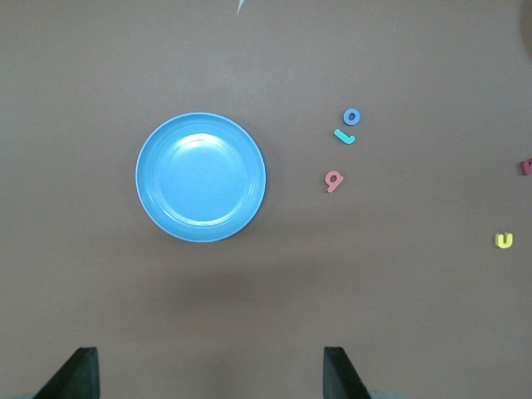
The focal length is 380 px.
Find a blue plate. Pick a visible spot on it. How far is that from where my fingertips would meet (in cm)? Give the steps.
Where the fingertips would meet: at (212, 355), depth ~ 16.4 cm
Blue plate: at (199, 171), depth ~ 59.7 cm
Forward = object depth - fingertip depth = 59.7 - 16.4 = 43.3 cm
Right of the fingertips ~ -4.7 cm
Down from the fingertips ~ -12.4 cm
Total distance = sqrt(forward**2 + right**2 + down**2) = sqrt(43.3**2 + (-4.7)**2 + (-12.4)**2) = 45.3 cm
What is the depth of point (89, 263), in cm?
62.8
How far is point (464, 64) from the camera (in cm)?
57.2
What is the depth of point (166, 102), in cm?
58.3
